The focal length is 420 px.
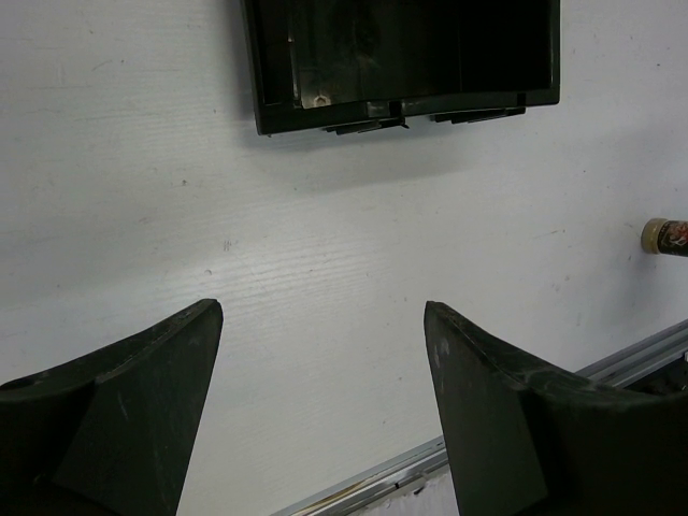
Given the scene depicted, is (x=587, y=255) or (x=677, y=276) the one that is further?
(x=677, y=276)

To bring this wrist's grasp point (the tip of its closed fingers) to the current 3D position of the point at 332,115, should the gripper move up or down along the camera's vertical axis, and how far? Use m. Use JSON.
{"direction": "up", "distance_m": 0.091}

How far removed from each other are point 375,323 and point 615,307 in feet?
0.993

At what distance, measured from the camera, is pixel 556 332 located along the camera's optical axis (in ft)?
1.362

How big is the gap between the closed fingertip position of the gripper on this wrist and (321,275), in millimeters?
146

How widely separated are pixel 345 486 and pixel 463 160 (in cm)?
27.5

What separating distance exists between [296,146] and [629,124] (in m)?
0.353

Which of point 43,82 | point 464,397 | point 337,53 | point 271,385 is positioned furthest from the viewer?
point 271,385

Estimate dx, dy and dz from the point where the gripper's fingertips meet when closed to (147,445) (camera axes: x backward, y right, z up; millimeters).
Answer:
(55, -37, -25)

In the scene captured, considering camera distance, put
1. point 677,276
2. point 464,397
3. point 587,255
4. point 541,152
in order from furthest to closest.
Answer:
1. point 677,276
2. point 587,255
3. point 541,152
4. point 464,397

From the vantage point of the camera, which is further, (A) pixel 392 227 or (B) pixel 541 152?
(B) pixel 541 152

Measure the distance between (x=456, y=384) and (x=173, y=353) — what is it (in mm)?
74

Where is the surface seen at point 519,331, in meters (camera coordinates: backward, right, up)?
(-0.392, 0.172, -0.065)

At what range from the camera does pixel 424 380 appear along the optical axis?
351 millimetres

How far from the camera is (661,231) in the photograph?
1.441ft

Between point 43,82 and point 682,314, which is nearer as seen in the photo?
point 43,82

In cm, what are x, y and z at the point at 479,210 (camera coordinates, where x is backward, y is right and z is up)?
(-34.8, 11.9, 4.3)

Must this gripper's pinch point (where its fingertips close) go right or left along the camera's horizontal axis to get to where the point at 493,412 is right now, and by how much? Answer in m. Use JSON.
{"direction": "right", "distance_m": 0.037}

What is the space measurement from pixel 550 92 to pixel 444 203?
10.6 centimetres

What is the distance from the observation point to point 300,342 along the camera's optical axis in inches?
11.66

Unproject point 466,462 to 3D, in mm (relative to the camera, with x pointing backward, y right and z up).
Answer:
(-102, 32, -49)

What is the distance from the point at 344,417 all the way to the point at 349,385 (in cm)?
2.6

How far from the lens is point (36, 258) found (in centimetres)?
22.1

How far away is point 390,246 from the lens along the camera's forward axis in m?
0.316

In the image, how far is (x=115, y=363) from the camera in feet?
0.287

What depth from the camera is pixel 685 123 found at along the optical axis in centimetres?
45.3

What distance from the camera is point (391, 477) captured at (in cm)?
35.4
